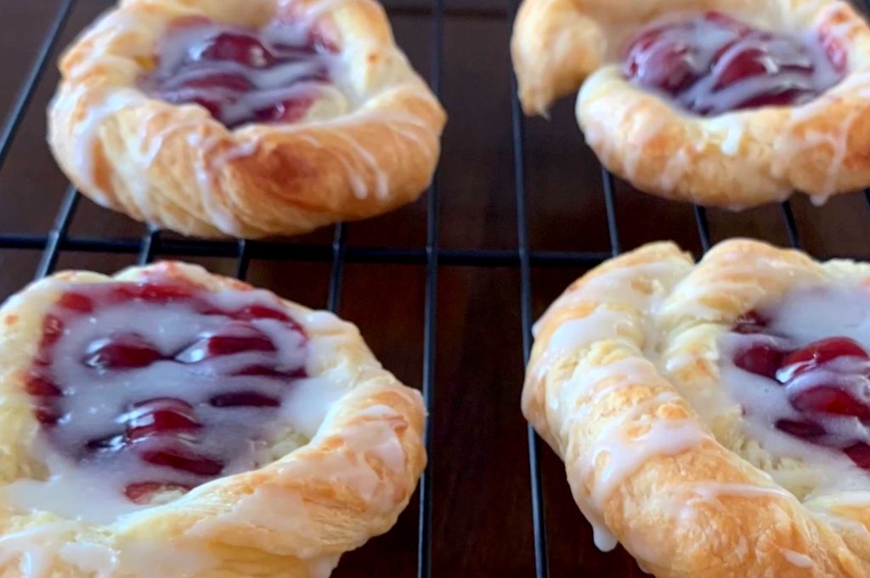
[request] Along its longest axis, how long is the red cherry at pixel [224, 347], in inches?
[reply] 0.7
